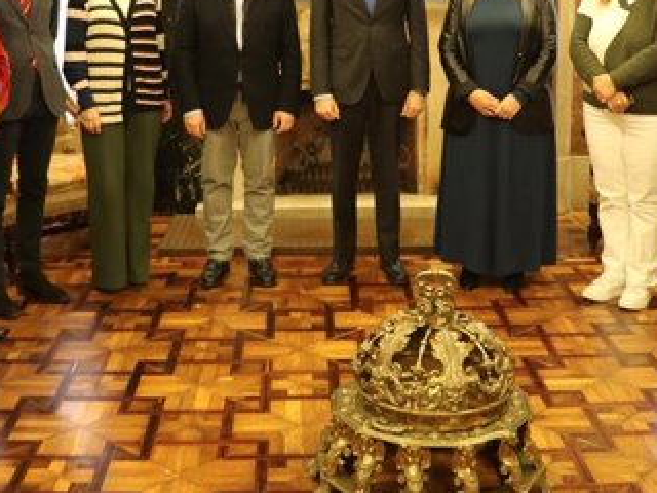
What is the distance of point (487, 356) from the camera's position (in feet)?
9.86

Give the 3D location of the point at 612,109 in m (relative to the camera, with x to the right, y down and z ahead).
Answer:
(1.04, -0.50, 4.46)

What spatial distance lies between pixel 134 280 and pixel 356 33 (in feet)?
4.32

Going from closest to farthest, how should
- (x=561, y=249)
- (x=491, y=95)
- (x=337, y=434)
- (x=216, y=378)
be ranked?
(x=337, y=434) → (x=216, y=378) → (x=491, y=95) → (x=561, y=249)

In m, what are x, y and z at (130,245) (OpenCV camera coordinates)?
(-0.78, -0.01, 4.87)

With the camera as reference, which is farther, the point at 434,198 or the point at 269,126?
the point at 434,198

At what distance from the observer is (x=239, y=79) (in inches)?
186

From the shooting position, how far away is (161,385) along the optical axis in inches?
152

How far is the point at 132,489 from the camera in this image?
3.14 metres

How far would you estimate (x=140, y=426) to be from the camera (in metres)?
3.55

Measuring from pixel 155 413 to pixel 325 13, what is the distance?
6.09ft

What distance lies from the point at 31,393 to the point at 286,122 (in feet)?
5.01

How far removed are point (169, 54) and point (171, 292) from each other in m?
0.95

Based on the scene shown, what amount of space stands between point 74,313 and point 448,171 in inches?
60.4

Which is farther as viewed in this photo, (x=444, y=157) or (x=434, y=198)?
(x=434, y=198)

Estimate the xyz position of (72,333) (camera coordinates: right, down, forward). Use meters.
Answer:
(-0.90, 0.31, 4.38)

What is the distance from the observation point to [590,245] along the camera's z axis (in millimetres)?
5593

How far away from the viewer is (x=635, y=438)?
346cm

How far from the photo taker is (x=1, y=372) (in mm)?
3986

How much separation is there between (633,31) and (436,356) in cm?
197

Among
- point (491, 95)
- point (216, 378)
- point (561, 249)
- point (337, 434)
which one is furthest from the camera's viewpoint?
point (561, 249)

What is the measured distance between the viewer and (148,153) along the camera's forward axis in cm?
476
